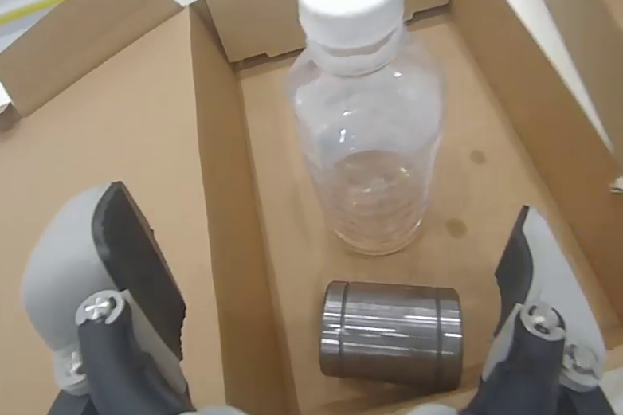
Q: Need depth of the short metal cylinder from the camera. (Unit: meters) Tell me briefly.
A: Maybe 0.186 metres.
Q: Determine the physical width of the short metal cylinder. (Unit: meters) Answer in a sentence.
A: It measures about 0.049 metres.
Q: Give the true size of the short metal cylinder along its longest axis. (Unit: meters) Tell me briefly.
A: Roughly 0.069 metres at its longest.
